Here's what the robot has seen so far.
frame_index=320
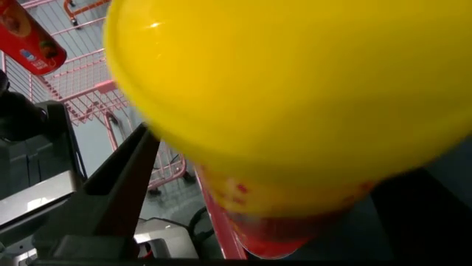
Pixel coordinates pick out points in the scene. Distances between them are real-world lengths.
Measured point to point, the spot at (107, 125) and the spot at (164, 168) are 1.3 ft apart.
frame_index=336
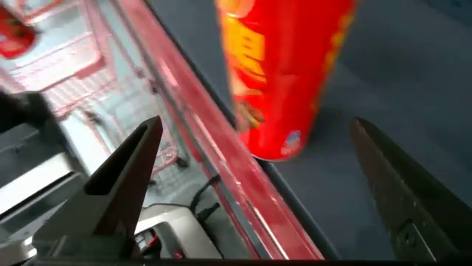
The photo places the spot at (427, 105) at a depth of 0.8 ft.
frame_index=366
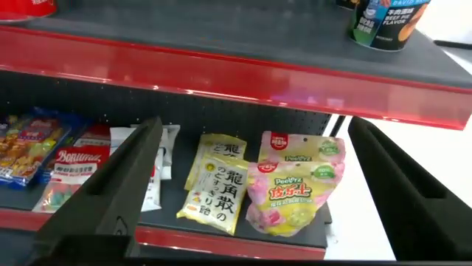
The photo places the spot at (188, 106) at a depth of 2.2 ft.
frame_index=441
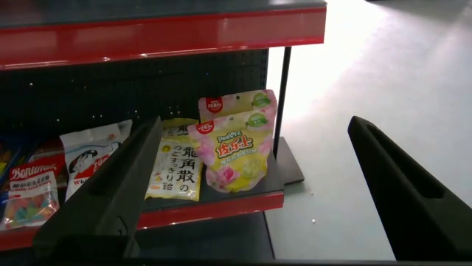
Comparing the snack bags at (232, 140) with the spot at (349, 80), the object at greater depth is the spot at (349, 80).
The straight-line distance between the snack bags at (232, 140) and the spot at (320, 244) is 2.4 ft.
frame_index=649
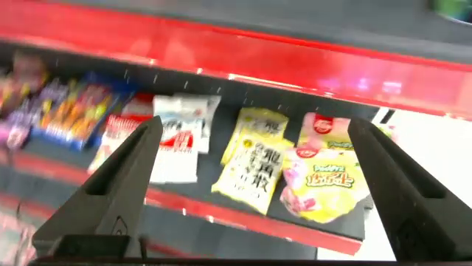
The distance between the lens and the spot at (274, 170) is 1.9 ft.
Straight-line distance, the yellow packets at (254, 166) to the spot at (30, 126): 2.0 ft.
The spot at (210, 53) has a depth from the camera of 0.7 ft.
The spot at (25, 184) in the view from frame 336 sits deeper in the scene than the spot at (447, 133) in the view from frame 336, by 0.7 ft.
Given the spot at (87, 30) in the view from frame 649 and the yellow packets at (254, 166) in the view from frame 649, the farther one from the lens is the yellow packets at (254, 166) in the view from frame 649.
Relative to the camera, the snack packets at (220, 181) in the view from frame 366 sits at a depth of 2.0 ft.
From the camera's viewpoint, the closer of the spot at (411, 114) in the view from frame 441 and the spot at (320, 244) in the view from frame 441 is the spot at (320, 244) in the view from frame 441.
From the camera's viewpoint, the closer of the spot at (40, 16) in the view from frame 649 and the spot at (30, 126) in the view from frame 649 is the spot at (40, 16) in the view from frame 649.
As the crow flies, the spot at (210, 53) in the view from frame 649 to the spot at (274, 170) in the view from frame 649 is 1.4 ft.
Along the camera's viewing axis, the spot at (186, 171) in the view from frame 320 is 4.0 ft out.
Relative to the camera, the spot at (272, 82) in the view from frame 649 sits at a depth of 0.7 ft.
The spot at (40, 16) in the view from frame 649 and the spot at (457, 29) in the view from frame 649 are 1.2 ft apart.
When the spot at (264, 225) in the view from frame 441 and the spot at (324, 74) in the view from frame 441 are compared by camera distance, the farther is the spot at (324, 74) in the view from frame 441.
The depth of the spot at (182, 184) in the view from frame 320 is 3.9 ft.
